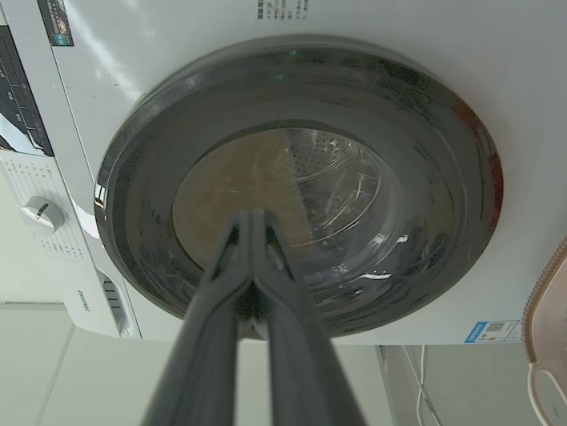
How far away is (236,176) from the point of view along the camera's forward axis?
0.50 metres

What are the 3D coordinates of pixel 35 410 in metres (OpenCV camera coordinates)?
(-0.853, 0.681, 1.290)

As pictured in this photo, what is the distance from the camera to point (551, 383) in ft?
1.77

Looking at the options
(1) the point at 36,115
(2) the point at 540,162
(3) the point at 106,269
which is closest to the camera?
(1) the point at 36,115

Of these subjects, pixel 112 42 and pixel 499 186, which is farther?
pixel 499 186

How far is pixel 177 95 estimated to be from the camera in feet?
1.17

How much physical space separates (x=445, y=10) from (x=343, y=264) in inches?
14.99

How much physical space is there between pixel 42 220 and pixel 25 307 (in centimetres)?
143.2

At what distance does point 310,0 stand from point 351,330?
49.2 centimetres

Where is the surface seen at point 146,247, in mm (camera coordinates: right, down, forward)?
(-183, 46, 512)

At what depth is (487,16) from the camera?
0.37m

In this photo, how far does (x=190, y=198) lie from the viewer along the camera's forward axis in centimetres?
49.8

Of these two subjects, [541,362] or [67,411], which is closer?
[541,362]

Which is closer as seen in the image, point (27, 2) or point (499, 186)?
point (27, 2)

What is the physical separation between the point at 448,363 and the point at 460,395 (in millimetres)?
90

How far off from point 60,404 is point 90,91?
1340mm

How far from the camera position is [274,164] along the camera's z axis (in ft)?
1.66

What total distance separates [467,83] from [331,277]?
1.130 feet

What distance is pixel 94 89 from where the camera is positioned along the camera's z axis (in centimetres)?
39.1

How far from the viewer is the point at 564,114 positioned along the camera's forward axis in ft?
1.47

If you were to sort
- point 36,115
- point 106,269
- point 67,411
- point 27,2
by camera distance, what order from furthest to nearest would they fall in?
point 67,411 → point 106,269 → point 36,115 → point 27,2

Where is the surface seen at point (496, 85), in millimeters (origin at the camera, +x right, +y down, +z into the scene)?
(218, -131, 419)

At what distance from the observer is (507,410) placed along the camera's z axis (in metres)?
0.87
